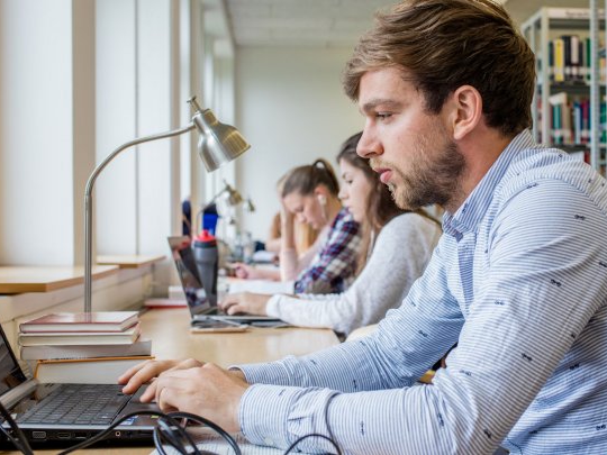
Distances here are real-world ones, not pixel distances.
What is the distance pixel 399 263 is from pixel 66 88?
40.1 inches

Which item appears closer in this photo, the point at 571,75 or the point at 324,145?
the point at 571,75

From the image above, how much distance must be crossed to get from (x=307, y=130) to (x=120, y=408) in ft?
30.4

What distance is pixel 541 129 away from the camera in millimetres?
5502

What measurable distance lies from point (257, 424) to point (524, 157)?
1.57 feet

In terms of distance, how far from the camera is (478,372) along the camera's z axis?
0.87 meters

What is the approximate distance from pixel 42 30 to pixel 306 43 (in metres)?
8.00

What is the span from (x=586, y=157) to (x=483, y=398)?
5.20m

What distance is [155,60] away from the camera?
177 inches

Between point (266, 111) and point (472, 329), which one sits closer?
point (472, 329)

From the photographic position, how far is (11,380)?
1.33 metres

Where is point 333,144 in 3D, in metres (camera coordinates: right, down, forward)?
(0.36, -0.99, 10.35)

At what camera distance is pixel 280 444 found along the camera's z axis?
0.98 meters

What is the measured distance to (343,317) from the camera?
2.36m

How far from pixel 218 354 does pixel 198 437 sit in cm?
79

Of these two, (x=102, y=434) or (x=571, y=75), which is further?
(x=571, y=75)

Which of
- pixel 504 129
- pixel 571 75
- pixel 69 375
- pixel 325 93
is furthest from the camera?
pixel 325 93

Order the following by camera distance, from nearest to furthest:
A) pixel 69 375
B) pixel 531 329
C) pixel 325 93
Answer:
1. pixel 531 329
2. pixel 69 375
3. pixel 325 93

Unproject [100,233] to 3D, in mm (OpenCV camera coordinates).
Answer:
(-902, 25, 3968)

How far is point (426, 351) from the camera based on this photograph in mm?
1379

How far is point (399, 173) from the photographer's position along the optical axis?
1182 mm

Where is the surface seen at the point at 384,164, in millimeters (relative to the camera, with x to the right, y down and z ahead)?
(112, -86, 1188)

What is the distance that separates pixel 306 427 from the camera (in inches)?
37.5
